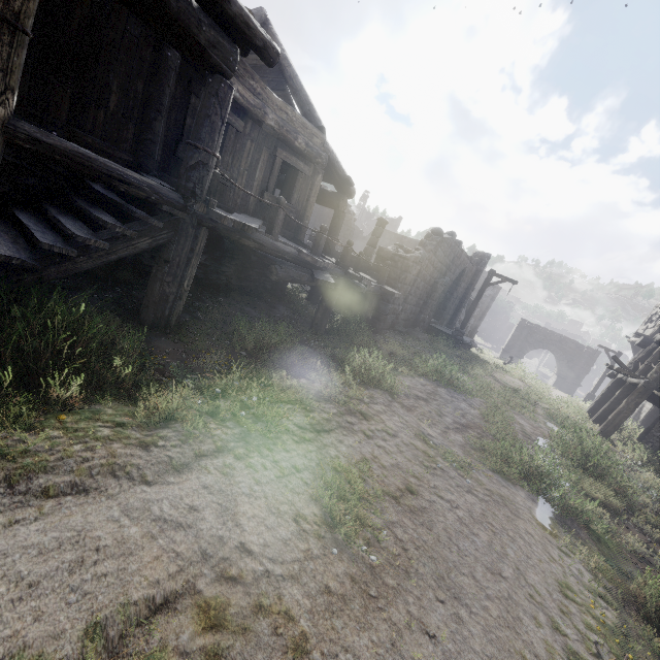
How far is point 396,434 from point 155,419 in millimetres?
3396

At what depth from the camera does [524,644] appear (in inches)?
104

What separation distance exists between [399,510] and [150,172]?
7081 mm

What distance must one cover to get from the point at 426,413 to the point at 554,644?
3.87 m

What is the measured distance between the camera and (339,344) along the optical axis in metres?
9.05

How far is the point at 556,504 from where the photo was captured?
4965 millimetres

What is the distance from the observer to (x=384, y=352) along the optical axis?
33.5ft

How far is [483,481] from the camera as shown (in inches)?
191

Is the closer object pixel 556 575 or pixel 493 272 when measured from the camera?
pixel 556 575

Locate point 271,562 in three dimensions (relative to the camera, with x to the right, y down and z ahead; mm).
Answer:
(-419, 1674, 2375)

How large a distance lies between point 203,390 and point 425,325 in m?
17.7

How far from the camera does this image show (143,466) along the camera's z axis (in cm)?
263

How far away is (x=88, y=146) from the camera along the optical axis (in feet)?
18.3

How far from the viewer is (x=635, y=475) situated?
8680 mm

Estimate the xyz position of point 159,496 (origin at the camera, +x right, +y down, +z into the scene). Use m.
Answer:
(-1.27, 1.24, 2.45)

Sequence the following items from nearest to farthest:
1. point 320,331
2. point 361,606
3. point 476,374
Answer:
1. point 361,606
2. point 320,331
3. point 476,374

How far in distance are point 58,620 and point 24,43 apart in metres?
4.83

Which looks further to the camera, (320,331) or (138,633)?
(320,331)

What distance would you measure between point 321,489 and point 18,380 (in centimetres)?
290

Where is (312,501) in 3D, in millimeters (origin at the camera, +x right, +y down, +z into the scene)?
(-161, 1621, 3115)

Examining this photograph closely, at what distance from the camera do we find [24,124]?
11.4 ft

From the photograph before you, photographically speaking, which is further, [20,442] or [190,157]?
[190,157]

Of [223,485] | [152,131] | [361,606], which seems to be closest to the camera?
[361,606]
